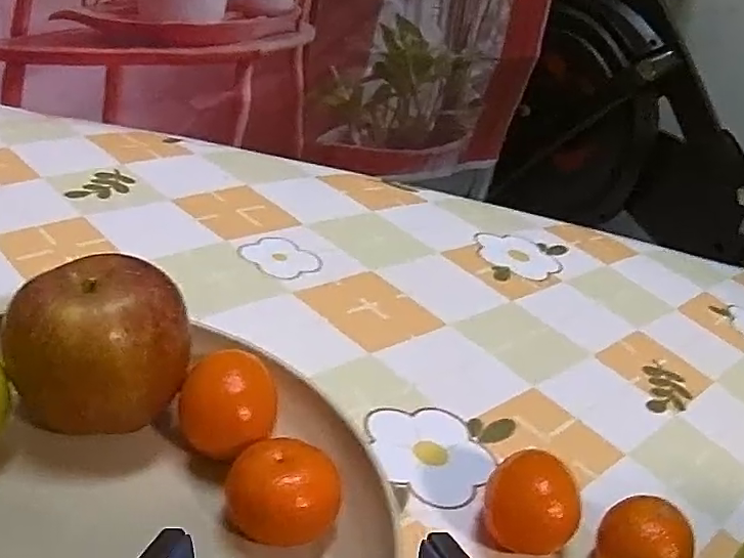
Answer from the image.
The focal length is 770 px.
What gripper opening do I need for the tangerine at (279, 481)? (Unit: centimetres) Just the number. 4
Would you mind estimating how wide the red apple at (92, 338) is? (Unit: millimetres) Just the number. 64
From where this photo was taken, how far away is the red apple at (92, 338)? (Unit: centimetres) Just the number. 23
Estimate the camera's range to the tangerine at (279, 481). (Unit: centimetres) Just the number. 23
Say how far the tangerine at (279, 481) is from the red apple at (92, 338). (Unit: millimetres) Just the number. 73
